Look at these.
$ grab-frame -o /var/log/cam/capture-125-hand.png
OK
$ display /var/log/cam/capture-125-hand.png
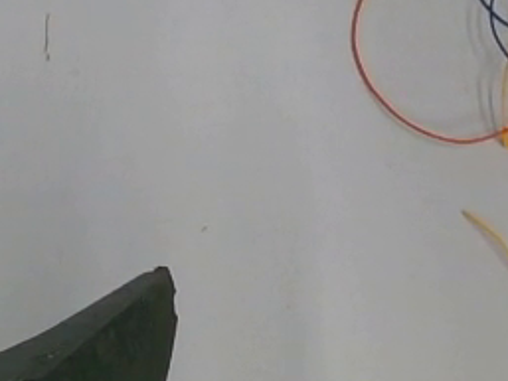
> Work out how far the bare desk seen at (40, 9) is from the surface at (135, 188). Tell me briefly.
~105 millimeters
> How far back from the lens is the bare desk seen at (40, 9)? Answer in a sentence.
Its depth is about 408 millimeters.
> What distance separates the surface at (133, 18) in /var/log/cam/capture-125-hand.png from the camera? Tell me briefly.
Around 412 millimeters.
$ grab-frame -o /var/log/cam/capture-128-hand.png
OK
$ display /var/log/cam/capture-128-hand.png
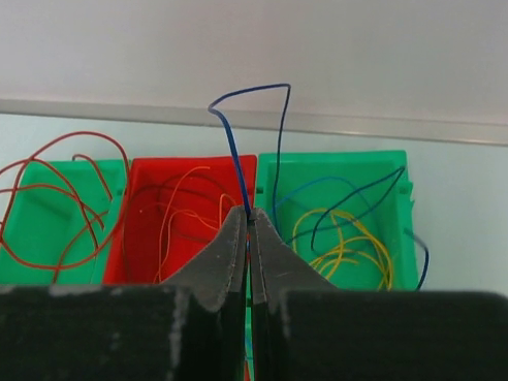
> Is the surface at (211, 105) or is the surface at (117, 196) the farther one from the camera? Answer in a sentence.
It would be the surface at (211, 105).
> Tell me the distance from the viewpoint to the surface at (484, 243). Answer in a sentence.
The depth is 349 millimeters.
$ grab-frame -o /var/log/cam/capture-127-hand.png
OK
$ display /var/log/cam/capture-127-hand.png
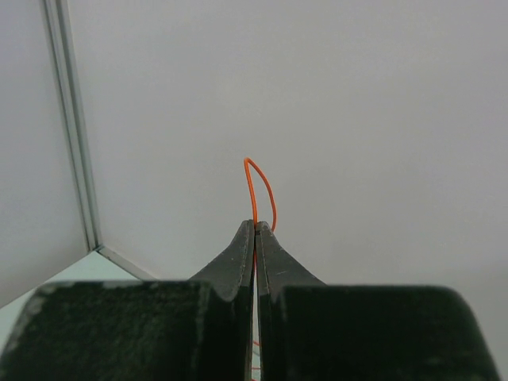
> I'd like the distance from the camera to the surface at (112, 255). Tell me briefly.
About 783 millimeters.
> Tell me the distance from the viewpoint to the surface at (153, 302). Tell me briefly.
33 millimeters.
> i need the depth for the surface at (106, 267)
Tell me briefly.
Close to 744 millimeters.
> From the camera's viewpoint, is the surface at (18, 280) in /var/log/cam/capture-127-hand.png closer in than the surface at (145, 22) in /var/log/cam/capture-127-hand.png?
no
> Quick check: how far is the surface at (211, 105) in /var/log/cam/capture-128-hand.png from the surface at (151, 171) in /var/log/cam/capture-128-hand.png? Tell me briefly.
About 152 millimeters, straight-line.
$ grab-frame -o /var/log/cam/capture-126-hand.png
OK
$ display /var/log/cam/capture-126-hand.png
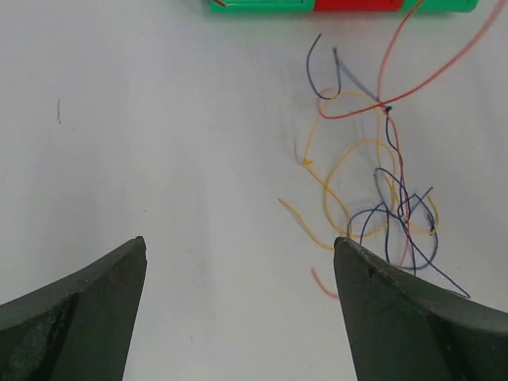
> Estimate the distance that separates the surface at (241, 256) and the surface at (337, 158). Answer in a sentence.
I get 156 millimeters.
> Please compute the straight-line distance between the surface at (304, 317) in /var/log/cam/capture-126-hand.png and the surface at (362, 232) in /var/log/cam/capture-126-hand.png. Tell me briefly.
Around 113 millimeters, point to point.
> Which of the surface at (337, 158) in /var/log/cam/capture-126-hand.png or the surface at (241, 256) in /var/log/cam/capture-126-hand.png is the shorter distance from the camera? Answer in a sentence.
That's the surface at (241, 256) in /var/log/cam/capture-126-hand.png.
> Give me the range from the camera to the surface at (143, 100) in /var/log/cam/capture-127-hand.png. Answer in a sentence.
Its depth is about 525 millimeters.
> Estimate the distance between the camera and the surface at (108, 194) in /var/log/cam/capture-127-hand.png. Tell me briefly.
701 millimeters or so.
